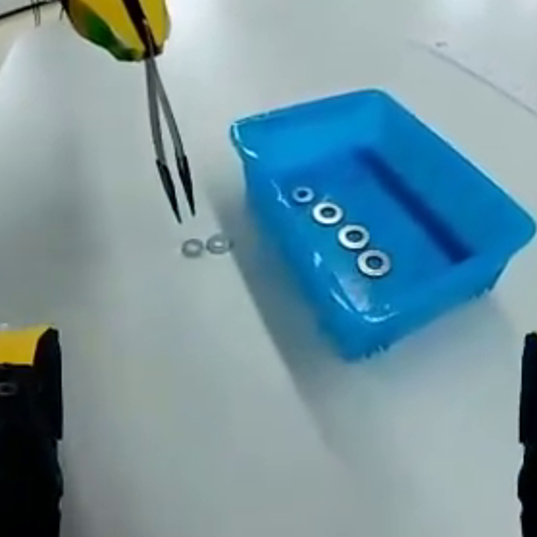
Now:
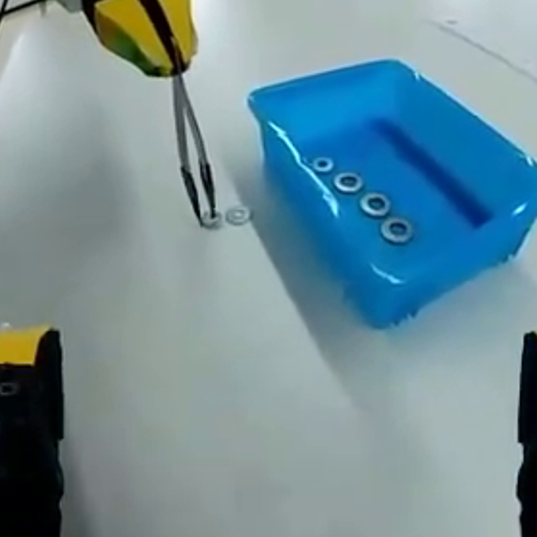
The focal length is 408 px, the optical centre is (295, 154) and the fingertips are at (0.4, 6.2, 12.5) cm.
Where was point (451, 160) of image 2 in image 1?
[431, 193]
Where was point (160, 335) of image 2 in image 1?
[141, 359]
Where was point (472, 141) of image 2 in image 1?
[452, 176]
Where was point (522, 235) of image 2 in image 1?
[498, 271]
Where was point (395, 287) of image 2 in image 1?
[368, 322]
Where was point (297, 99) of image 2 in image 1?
[281, 128]
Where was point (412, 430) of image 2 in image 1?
[384, 458]
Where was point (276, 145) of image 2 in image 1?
[257, 175]
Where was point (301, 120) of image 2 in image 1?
[284, 150]
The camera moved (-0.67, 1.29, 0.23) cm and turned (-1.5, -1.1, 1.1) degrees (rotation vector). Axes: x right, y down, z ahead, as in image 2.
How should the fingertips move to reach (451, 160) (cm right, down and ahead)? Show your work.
Match in image 1: (431, 193)
Lens distortion: small
Corrected for the turn = (431, 193) rotated by (1.5, 1.1, -1.1) degrees = (440, 180)
Shift in y = 180 - 160 = 20 px
Pixels from centre = 180 - 154 = 26 px
Depth = (focal length × move down - pixels from centre × move ahead) / shift = (408 × 1.29 - 26 × 0.23) / 20 = (526.32 - 5.98) / 20 = 520.34 / 20 = 26.0 cm
Right of the camera ≈ 10.5 cm
Down from the camera ≈ 0.4 cm
Offset = (right, down, depth) - fingertips = (10.5, 0.4, 26.0) - (0.4, 6.2, 12.5) = (10.1, -5.8, 13.5) cm
Between the fingers? no
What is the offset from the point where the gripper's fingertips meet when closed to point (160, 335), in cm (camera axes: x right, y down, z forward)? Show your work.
Match in image 1: (141, 359)
Lens distortion: too large to triangulate
Depth ≈ 18.5 cm
Right of the camera ≈ -6.8 cm
Down from the camera ≈ 9.2 cm
Offset = (right, down, depth) - fingertips = (-6.8, 9.2, 18.5) - (0.4, 6.2, 12.5) = (-7.2, 3.0, 6.0) cm
Between the fingers? no
